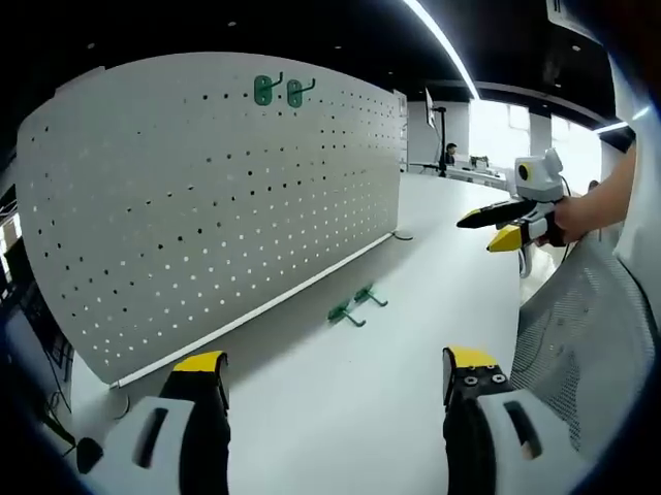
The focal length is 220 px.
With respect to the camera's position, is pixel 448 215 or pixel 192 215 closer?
pixel 192 215

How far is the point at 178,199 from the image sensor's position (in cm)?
18.8

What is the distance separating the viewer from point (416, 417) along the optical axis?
163mm

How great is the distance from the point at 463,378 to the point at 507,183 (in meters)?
5.893

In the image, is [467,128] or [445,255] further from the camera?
[467,128]

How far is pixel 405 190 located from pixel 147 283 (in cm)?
120.5

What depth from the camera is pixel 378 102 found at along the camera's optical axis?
0.378m

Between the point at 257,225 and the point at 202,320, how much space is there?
151 millimetres

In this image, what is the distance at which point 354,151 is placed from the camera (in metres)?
0.373

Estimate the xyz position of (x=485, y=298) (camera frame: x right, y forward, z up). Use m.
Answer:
(0.272, 0.314, -0.083)

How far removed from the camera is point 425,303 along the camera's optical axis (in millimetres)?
324

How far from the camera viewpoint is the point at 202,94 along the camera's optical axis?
0.529ft

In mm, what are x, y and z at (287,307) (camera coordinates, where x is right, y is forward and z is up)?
(-72, 333, -88)

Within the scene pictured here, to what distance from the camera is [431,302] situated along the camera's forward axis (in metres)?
0.325

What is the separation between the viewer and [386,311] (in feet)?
1.035

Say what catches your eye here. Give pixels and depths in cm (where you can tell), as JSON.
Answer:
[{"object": "white perforated mounting plate", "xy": [216, 196], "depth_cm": 22.2}, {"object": "table", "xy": [341, 413], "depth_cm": 17.9}, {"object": "mesh-clad sleeve", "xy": [578, 340]}]

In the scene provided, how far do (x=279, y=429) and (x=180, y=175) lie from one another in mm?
282

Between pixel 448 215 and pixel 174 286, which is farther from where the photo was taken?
pixel 448 215
